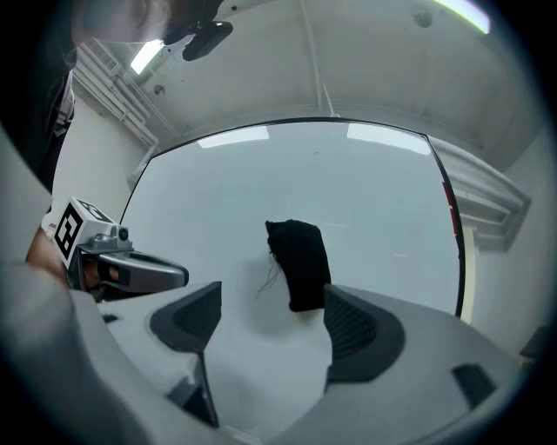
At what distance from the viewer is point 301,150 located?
284 millimetres

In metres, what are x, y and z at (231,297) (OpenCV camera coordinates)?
(-0.083, 0.137, 0.210)

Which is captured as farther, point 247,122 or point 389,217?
point 247,122

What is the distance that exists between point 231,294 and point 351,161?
0.36m

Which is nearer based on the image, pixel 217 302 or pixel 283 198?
pixel 217 302

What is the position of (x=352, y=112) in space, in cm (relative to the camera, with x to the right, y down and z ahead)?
(88.6, -129.6, 116.9)

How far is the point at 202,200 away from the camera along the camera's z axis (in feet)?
0.99

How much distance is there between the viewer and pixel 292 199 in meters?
0.25

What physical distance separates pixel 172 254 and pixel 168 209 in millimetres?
146

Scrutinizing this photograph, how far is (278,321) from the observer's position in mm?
181

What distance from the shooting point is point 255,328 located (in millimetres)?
183

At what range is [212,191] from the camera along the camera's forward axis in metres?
0.30

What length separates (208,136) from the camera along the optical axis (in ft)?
1.34

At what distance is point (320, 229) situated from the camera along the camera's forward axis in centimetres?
21.7

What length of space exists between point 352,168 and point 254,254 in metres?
0.26

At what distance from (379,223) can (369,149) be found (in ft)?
0.60

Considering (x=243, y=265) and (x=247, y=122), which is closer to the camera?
(x=243, y=265)

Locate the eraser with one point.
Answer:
(298, 263)
